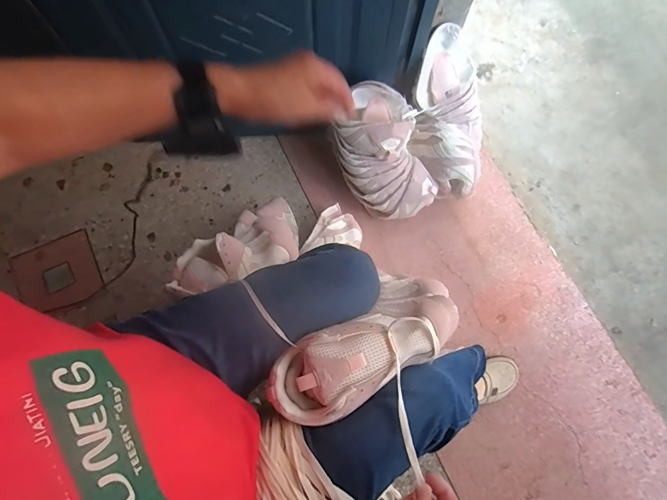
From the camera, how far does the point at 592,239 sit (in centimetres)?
110.0

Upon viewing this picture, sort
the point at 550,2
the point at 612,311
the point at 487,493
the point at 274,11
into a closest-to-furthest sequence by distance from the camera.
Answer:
the point at 274,11 → the point at 487,493 → the point at 612,311 → the point at 550,2

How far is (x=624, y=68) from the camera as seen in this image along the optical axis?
136.1 cm

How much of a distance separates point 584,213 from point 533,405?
56.4cm

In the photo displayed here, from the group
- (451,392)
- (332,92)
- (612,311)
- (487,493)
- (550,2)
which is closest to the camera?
(332,92)

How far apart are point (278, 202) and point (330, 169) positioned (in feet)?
0.664

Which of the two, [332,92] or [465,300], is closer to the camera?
[332,92]

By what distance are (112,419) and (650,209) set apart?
141.6cm

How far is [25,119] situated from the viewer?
296mm

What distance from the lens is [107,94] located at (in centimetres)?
31.2

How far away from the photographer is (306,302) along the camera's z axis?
480 millimetres

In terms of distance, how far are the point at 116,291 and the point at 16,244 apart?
327 mm

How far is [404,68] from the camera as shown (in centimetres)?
95.1

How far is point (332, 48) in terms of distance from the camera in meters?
0.790

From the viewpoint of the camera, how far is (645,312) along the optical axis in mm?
1052

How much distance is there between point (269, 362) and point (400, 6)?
68.4 cm

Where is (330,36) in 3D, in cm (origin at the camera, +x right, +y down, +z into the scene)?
(-0.6, -41.1, 76.7)

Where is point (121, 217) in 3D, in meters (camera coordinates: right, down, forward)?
(-0.550, -0.085, 1.029)

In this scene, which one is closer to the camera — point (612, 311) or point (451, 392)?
point (451, 392)

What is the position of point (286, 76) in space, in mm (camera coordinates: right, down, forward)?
(-43, -160, 365)

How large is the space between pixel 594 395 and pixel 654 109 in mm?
968

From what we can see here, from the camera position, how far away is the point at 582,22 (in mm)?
1438
